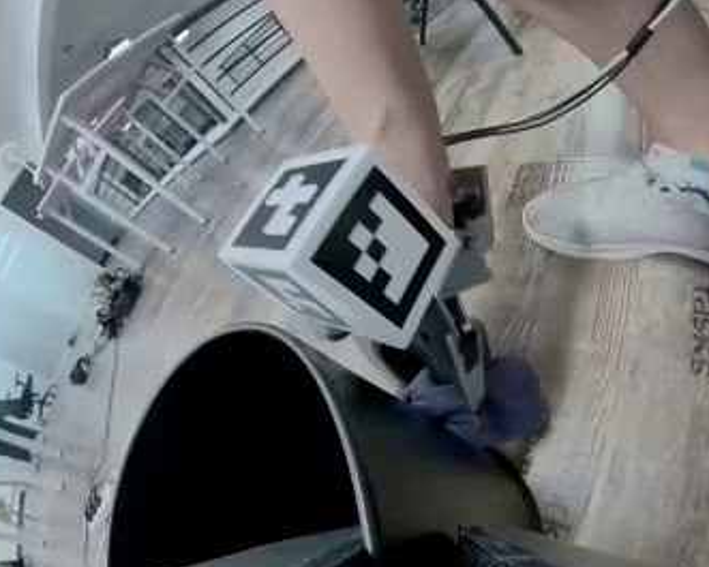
[request] I'm trying to figure out if point (450, 120) or the cloth at pixel (493, 401) is closer to the camera. Which?
[reply] the cloth at pixel (493, 401)
[request] Is point (352, 358) nearer to the camera than point (656, 364), or the other way round?
[reply] point (656, 364)
[request] How far does the camera sit from point (258, 159)?
[reply] 148.8 cm
[request] in the picture how much farther away point (534, 189) is than point (686, 193)
[reply] 23.4 cm
